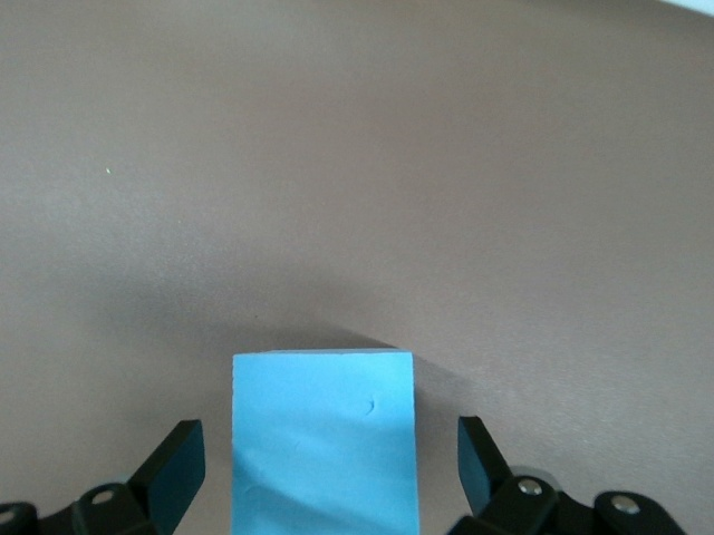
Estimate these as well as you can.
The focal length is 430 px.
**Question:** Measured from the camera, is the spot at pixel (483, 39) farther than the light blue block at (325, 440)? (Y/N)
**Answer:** Y

